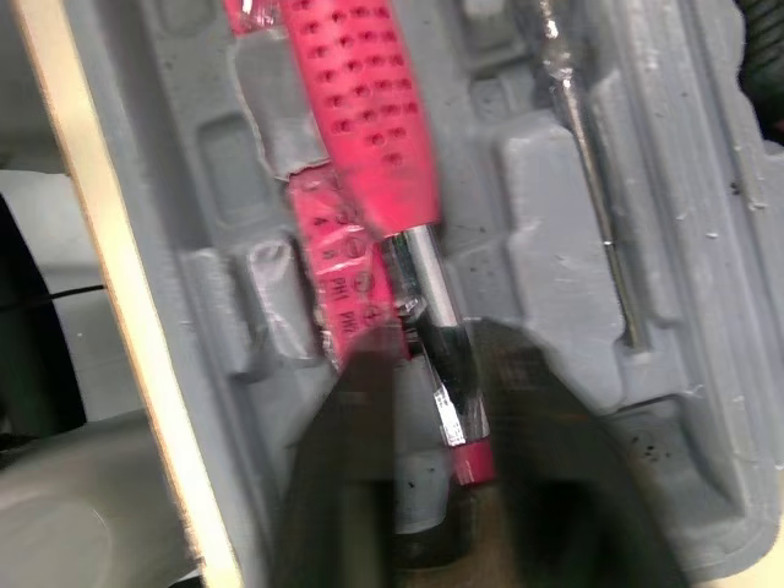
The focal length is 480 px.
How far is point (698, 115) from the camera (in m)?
0.10
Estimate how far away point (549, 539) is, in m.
0.06
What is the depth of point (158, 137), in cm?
11.4
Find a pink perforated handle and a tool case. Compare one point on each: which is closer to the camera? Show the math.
Pink perforated handle: at (352, 58), depth ≈ 9.3 cm
Tool case: at (208, 128), depth ≈ 11.7 cm
Depths: 9.3 < 11.7
Closer to the camera: pink perforated handle
